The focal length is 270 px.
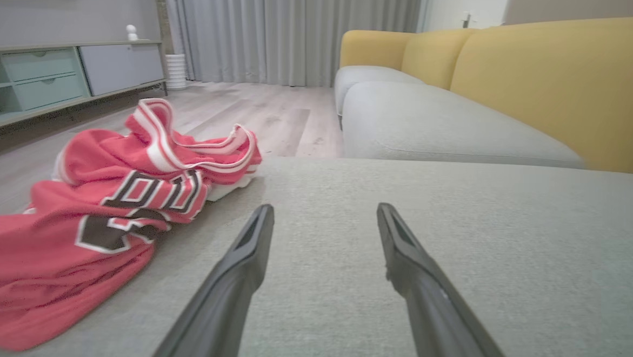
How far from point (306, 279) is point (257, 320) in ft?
0.153

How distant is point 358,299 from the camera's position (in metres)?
0.189

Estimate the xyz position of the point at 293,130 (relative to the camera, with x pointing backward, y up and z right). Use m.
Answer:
(-1.797, 0.318, -0.151)

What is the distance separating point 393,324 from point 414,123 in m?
0.625

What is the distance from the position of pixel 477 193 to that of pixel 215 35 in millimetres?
3841

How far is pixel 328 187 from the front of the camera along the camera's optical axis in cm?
33.3

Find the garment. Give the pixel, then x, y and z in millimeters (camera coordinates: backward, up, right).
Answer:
(86, 216), at (-183, -26, -161)

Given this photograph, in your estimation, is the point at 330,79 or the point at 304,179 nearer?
the point at 304,179

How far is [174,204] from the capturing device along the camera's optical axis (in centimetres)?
22.3

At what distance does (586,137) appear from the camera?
0.660 metres

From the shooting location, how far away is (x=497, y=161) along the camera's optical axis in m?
0.600

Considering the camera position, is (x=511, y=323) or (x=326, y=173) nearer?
(x=511, y=323)

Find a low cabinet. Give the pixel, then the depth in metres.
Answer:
(76, 70), 1.662 metres

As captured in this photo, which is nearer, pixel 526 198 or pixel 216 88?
pixel 526 198

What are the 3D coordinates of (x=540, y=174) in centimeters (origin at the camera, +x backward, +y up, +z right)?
(-40.2, 0.7, 35.7)

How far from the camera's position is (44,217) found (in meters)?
0.169

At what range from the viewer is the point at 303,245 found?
0.237 m

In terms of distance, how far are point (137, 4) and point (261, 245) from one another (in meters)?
3.459

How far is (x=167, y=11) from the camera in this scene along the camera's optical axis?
2998 millimetres
